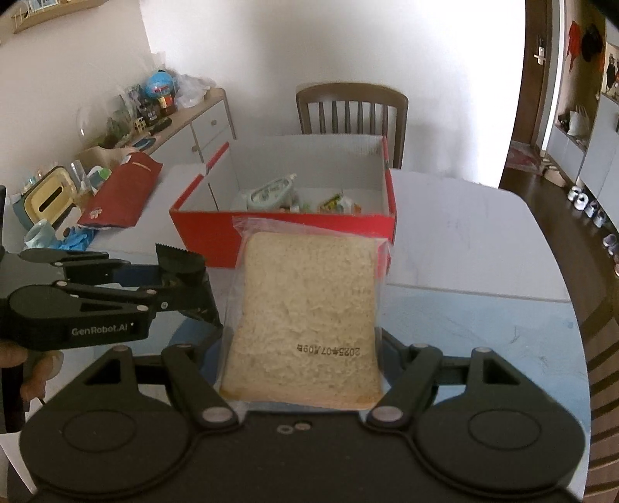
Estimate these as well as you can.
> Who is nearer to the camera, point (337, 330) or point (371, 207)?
Point (337, 330)
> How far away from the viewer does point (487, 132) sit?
953 mm
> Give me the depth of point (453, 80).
838 mm
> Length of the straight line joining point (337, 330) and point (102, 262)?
189 mm
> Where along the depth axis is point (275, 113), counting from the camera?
1145 mm
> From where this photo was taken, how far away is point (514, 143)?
2096 mm
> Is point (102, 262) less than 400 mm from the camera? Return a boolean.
True
